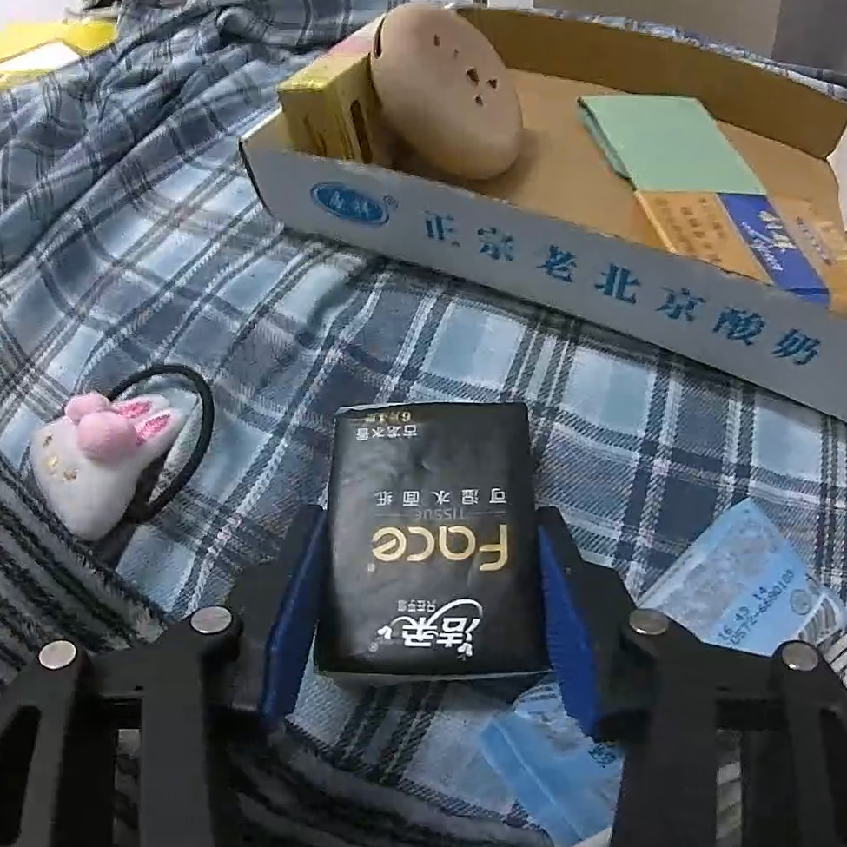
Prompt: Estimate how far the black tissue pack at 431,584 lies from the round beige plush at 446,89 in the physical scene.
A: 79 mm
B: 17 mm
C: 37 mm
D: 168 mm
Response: D: 168 mm

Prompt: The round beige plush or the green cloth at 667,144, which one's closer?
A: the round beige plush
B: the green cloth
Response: A: the round beige plush

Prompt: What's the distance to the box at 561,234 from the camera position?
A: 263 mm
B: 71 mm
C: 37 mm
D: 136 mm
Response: D: 136 mm

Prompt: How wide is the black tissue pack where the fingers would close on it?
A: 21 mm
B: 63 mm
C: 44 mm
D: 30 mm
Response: C: 44 mm

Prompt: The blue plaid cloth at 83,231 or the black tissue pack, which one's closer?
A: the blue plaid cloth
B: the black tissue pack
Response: B: the black tissue pack

